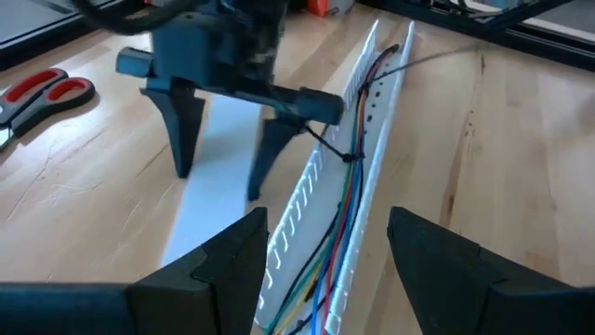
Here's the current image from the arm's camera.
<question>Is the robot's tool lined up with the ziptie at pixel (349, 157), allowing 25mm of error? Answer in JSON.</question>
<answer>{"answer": false}</answer>
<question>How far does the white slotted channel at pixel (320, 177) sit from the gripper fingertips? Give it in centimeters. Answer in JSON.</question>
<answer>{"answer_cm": 17.7}</answer>
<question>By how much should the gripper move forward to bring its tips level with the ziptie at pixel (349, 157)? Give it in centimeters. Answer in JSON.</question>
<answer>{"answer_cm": 19.3}</answer>
